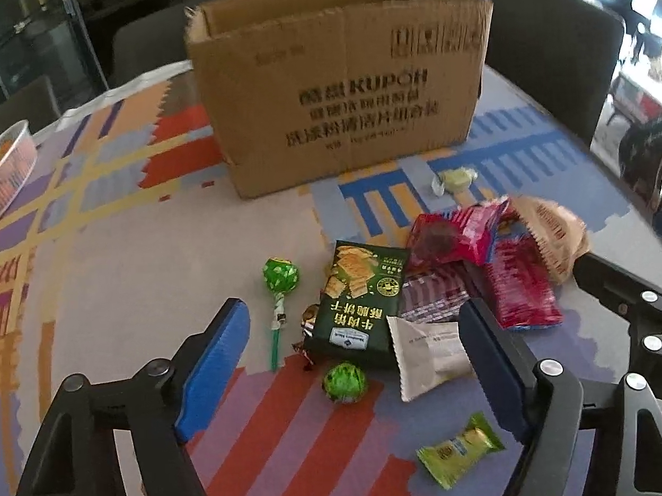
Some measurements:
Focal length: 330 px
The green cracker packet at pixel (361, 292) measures 47 mm across.
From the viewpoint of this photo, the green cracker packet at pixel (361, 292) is 193 mm away.
